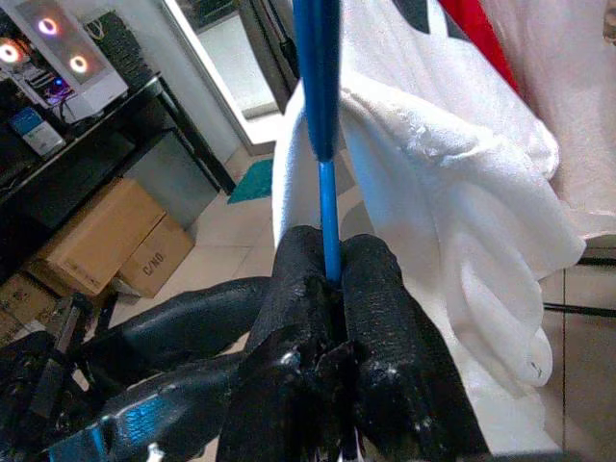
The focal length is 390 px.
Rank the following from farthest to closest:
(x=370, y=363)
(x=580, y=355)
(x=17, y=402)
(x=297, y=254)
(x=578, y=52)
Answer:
1. (x=580, y=355)
2. (x=578, y=52)
3. (x=17, y=402)
4. (x=297, y=254)
5. (x=370, y=363)

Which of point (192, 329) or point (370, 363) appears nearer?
point (370, 363)

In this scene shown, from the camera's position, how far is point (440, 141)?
137mm

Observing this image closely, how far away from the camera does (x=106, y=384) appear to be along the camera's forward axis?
0.485 ft

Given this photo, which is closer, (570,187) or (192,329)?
(192,329)

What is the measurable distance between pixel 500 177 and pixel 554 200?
1.84 inches

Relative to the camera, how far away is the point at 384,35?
0.200 m

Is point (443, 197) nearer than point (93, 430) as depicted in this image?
No

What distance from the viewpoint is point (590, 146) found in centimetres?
58.1

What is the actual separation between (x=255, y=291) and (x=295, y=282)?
0.090 meters

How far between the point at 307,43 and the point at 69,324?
0.530 ft

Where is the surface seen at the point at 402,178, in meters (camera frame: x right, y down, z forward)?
(0.034, -0.017, 0.140)

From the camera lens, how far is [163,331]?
0.523 ft

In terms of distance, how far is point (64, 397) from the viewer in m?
0.137

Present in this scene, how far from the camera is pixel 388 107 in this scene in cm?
12.1

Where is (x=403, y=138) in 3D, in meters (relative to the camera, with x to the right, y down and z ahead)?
(0.032, -0.029, 0.129)

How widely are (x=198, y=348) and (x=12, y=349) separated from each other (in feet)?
0.222

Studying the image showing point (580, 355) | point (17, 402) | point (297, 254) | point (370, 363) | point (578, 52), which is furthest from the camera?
point (580, 355)

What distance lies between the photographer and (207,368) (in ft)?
0.349

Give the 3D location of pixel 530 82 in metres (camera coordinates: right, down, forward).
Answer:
(0.336, -0.218, 0.584)

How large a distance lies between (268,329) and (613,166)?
2.388 feet

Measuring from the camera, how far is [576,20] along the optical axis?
495 millimetres

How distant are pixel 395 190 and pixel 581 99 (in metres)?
0.561
